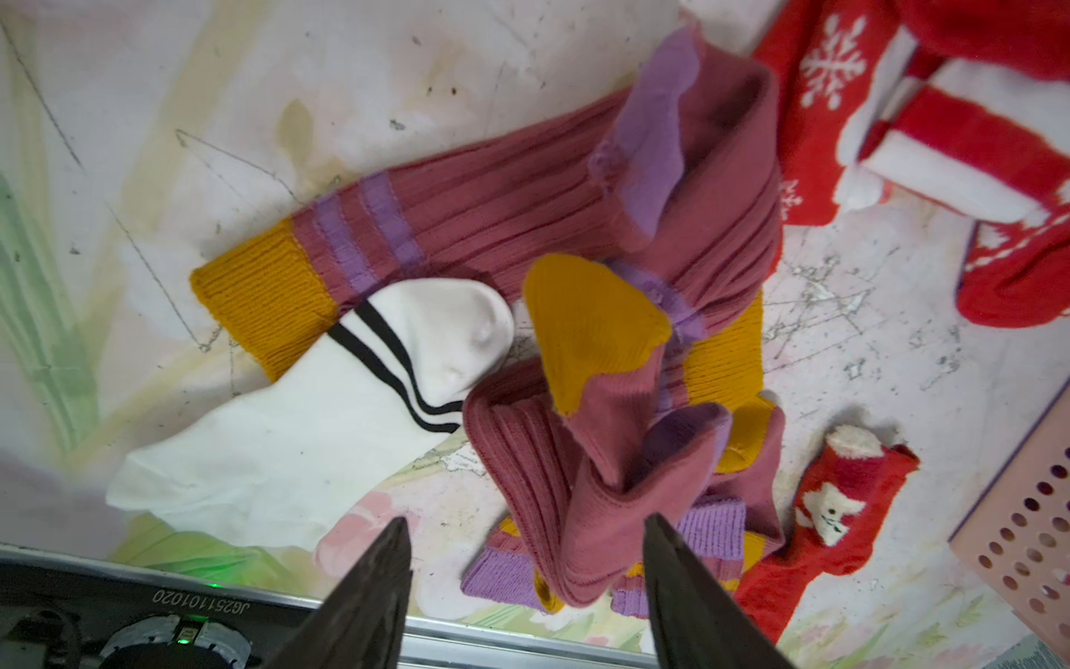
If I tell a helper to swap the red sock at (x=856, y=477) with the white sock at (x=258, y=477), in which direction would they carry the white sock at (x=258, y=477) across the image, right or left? Right.
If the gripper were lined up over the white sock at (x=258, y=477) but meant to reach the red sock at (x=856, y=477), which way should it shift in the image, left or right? Right.
